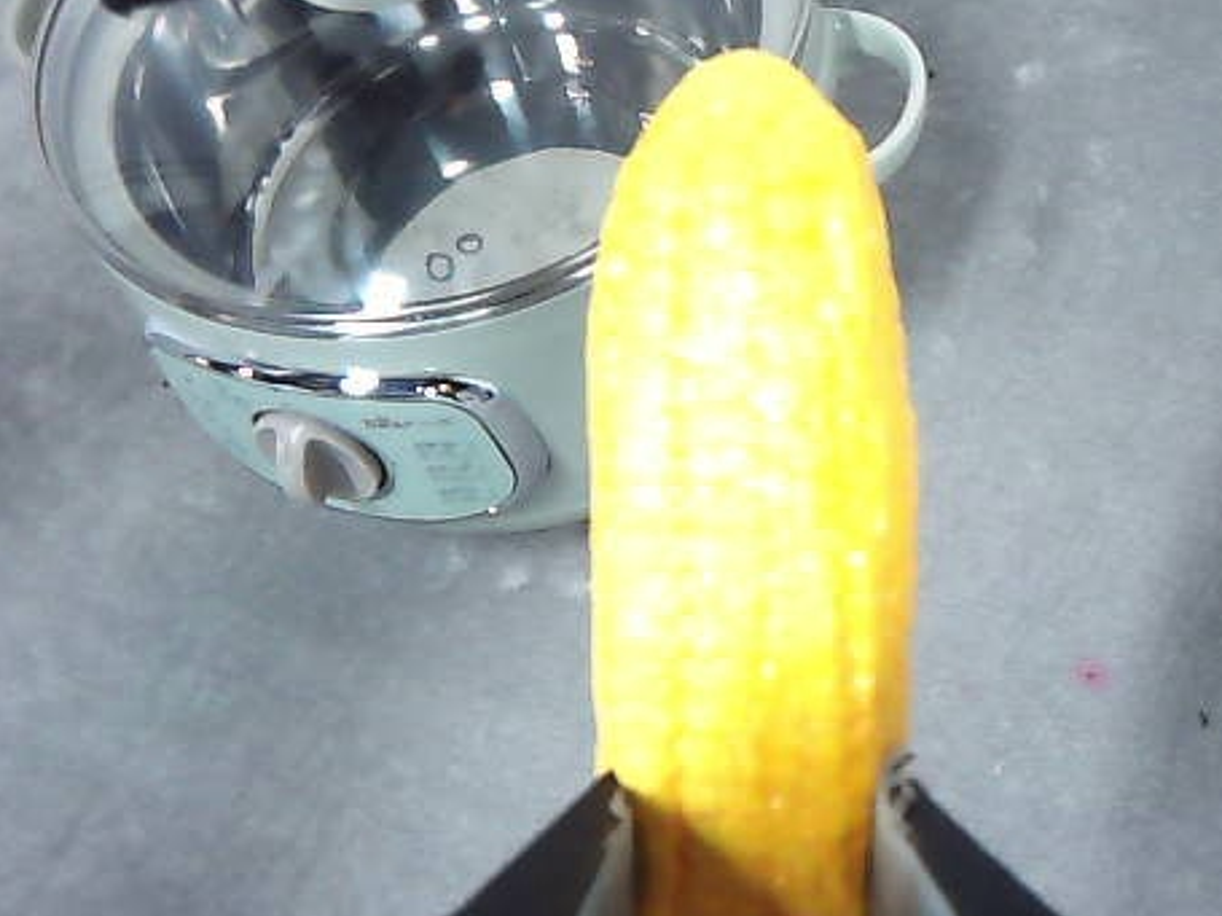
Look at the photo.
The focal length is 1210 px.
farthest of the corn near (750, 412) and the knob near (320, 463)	the knob
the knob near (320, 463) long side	0.038 metres
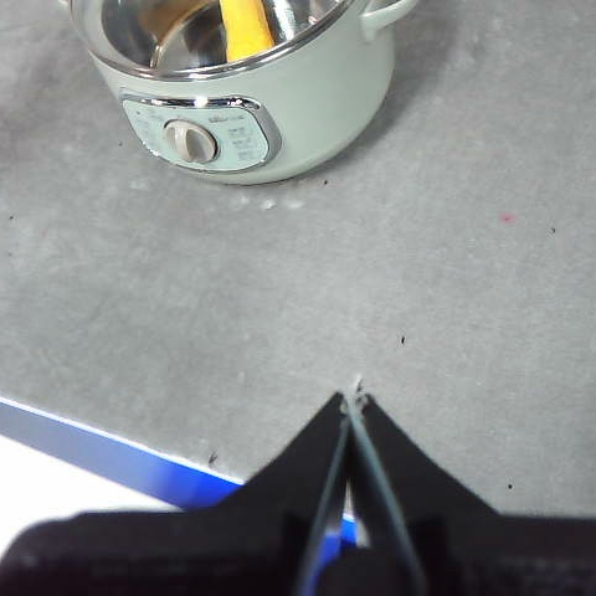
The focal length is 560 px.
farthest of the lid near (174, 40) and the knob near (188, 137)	the lid
